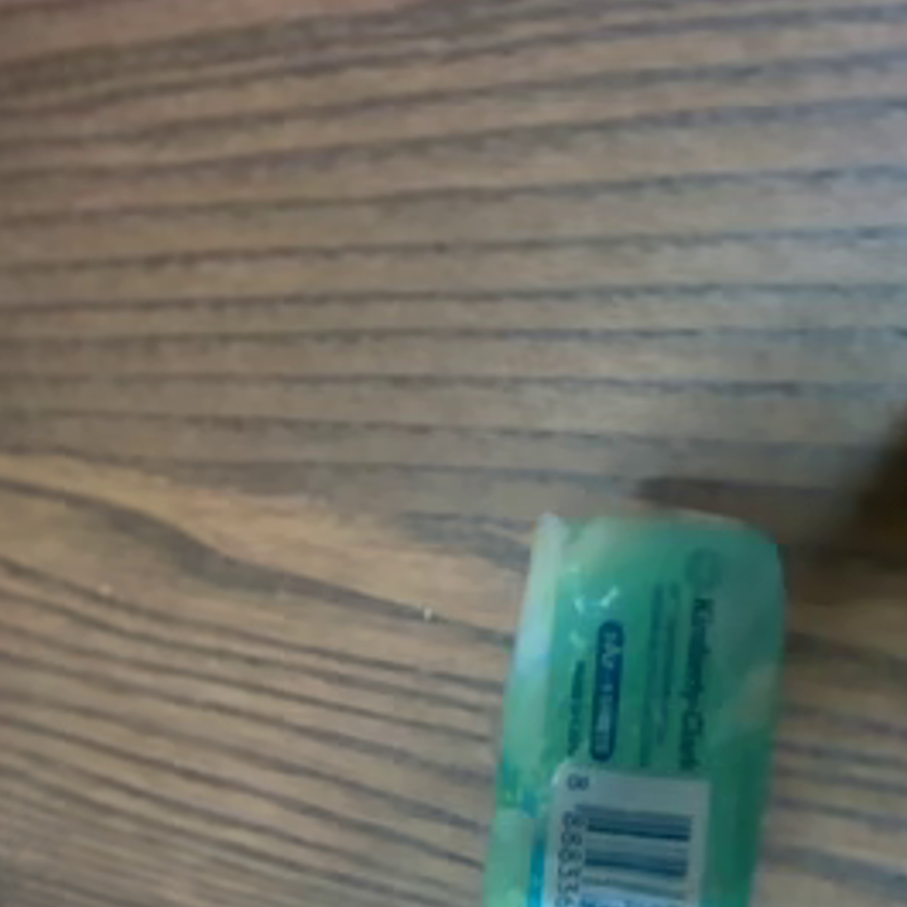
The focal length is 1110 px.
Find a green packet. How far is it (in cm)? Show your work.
Pixel: (652, 624)
Opposite edges: (489, 842), (751, 878)
Apparent size = sqrt((751 - 489)**2 + (878 - 842)**2) = 264 px
True size ~ 2.8 cm
Depth = focal length * true size / apparent size = 1110 * 2.8 / 264 = 11.8 cm
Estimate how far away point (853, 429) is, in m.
0.155
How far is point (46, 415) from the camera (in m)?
0.190
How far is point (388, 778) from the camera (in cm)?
17.7
